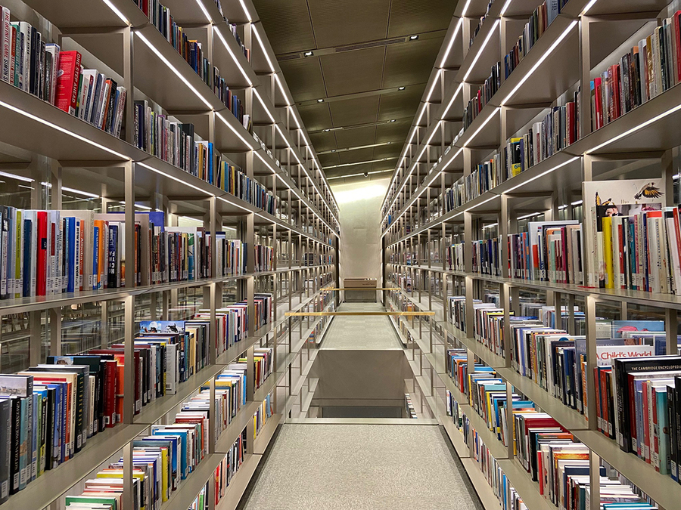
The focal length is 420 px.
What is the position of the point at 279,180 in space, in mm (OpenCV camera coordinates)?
(-728, -886, 5051)

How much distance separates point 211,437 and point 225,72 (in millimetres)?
2584

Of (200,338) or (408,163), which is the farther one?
(408,163)

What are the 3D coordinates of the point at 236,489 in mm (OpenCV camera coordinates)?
(-649, 1469, 2639)

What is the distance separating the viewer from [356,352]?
758 centimetres

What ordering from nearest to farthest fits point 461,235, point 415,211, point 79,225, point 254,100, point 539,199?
point 79,225 → point 539,199 → point 254,100 → point 461,235 → point 415,211

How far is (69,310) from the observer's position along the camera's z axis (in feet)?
5.92

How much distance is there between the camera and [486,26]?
104 inches

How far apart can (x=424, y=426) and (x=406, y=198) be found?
4980 mm

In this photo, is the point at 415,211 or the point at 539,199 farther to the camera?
the point at 415,211

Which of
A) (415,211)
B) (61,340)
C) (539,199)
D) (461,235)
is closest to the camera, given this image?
(61,340)

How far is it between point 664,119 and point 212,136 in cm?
226

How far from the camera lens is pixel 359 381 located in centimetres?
756

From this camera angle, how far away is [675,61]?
1106mm

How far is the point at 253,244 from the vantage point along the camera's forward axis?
11.2ft

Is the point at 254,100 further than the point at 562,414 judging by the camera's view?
Yes

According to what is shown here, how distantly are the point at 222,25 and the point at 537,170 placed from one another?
2114 mm

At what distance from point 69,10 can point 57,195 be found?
69cm

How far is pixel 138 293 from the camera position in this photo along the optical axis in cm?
151

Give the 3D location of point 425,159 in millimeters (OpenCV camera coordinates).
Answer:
(1242, -1391, 6168)

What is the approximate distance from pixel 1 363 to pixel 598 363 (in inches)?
81.8

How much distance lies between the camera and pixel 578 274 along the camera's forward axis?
158 centimetres

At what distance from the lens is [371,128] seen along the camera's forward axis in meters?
8.83
